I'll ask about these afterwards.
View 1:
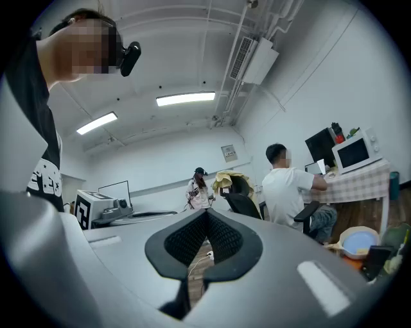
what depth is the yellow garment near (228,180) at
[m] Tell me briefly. I'd estimate 0.59 meters.
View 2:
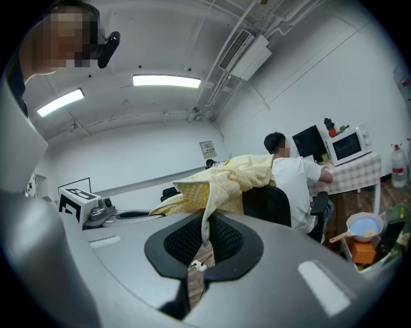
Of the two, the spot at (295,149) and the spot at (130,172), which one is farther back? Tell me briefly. Farther: the spot at (130,172)
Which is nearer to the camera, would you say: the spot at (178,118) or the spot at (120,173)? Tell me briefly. Should be the spot at (120,173).
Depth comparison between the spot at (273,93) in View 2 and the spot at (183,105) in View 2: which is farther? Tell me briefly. The more distant is the spot at (183,105) in View 2.
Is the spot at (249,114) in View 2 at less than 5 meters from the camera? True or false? true
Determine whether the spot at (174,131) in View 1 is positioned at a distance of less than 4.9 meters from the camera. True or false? true
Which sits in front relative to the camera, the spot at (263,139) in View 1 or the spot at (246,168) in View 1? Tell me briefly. I'd say the spot at (263,139) in View 1.
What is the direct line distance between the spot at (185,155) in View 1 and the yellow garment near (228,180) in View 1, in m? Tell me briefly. Roughly 2.57 meters.
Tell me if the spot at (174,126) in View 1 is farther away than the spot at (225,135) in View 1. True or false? false
